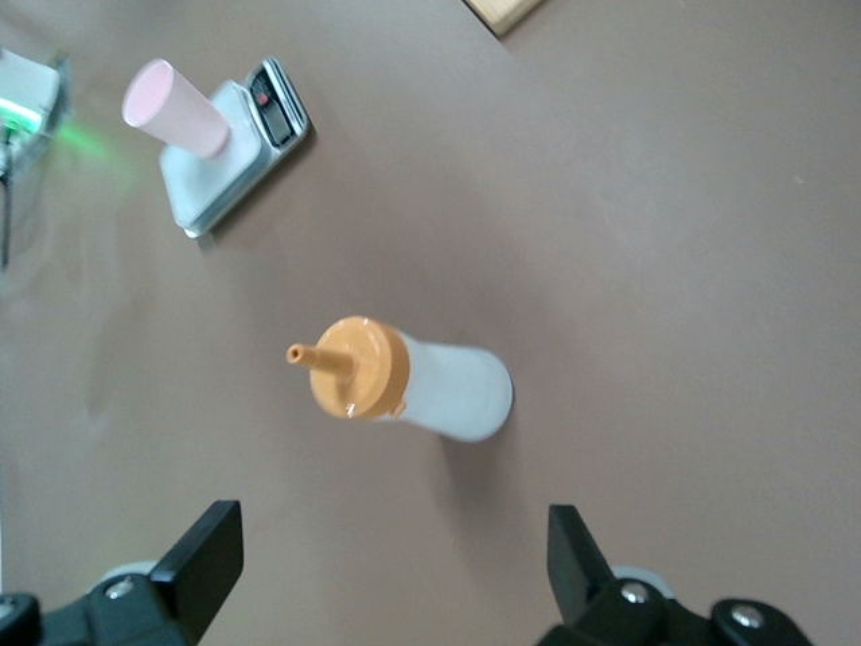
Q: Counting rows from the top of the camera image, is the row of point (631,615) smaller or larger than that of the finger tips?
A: larger
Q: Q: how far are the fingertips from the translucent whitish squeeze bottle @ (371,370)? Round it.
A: 10 centimeters
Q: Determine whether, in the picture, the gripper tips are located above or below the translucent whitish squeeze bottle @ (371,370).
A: below
